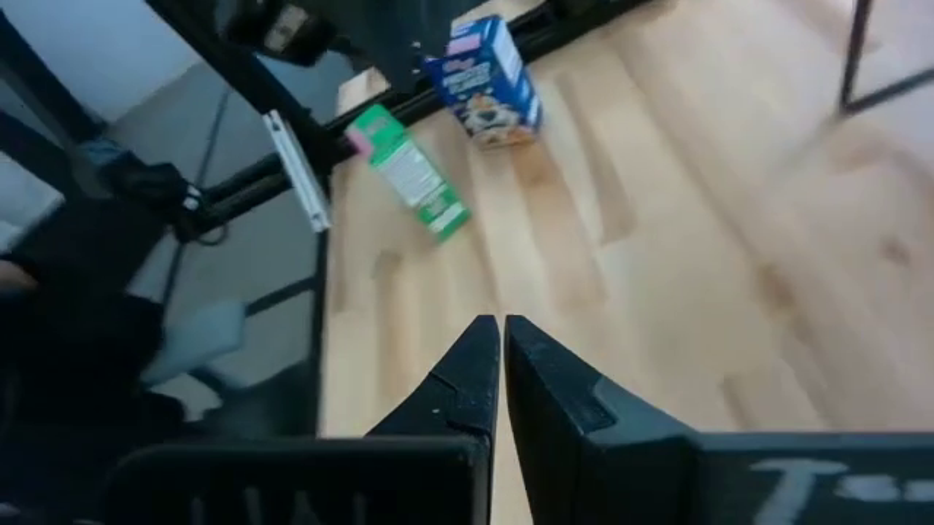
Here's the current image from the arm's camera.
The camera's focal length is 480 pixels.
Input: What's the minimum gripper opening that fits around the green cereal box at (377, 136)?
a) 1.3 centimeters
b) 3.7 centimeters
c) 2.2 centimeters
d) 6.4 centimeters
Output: b
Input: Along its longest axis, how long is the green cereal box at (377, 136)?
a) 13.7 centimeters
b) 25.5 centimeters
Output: a
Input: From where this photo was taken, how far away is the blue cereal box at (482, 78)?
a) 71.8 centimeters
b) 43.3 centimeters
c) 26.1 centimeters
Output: b
